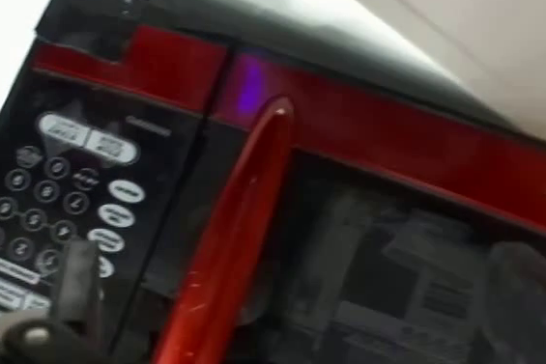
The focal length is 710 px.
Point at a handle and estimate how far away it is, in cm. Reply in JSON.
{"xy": [228, 245], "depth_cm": 30.2}
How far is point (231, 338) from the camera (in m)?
0.327
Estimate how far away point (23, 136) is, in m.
0.354
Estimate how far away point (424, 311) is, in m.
0.329
